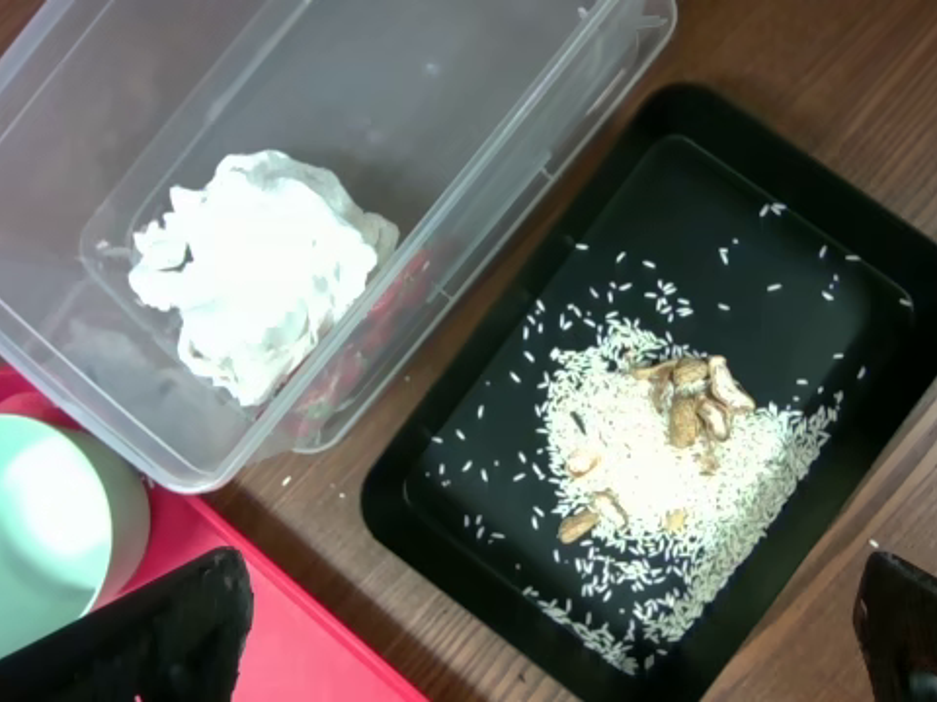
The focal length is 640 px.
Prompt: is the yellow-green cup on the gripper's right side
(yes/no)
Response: No

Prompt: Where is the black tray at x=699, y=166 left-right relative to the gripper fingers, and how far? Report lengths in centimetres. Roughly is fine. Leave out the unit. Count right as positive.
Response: 8

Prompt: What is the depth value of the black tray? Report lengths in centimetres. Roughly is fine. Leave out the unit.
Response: 34

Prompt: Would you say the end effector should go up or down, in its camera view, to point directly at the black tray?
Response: up

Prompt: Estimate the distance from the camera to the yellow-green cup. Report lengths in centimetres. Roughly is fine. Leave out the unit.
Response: 35

